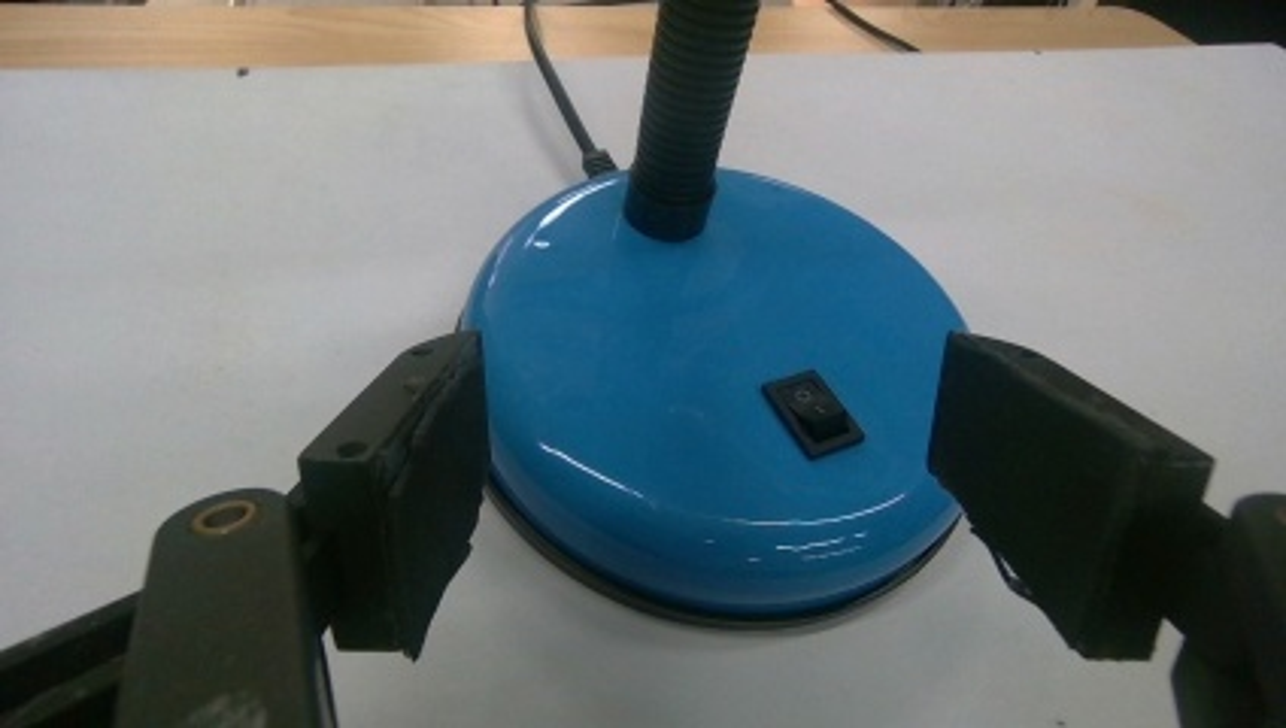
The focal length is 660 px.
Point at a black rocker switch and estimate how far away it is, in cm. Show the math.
Pixel: (823, 429)
Opposite edges: (786, 378), (838, 448)
Size in the image = √((838 - 786)² + (448 - 378)²) = 87 px
Physical size ≈ 2.0 cm
Depth = focal length · physical size / size in the image = 660 · 2.0 / 87 = 15.2 cm
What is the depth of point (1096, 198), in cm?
27.3
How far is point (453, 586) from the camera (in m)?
0.139
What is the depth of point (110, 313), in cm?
17.2
